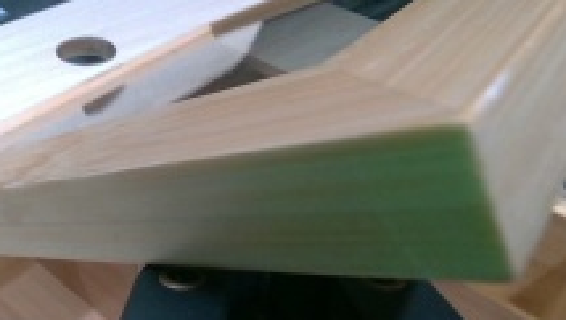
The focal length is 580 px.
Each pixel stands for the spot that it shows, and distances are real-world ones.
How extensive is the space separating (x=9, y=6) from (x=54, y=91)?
1670 millimetres

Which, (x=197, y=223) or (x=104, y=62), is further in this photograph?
(x=104, y=62)

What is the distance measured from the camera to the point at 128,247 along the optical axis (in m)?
0.078

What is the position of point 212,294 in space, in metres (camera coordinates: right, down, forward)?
(-0.009, 0.017, 0.071)

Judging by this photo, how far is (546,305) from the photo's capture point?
272 mm

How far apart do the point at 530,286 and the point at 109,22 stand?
0.392 meters

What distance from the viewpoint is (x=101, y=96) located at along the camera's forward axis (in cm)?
26.4

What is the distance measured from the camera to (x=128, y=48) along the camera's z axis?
472 millimetres

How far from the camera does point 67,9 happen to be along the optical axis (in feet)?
1.680

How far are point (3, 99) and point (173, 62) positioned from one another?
0.162 m

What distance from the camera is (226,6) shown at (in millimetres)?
566

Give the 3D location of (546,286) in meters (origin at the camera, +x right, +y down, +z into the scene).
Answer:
(0.117, 0.058, 0.279)

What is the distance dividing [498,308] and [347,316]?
0.165m

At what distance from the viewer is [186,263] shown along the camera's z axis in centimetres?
7.4

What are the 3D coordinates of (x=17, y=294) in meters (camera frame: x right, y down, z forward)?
(-0.128, 0.065, 0.261)

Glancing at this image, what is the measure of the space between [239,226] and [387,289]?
2.2 cm

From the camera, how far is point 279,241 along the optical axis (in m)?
0.064

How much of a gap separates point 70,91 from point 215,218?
8.81 inches

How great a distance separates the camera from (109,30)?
0.491 metres
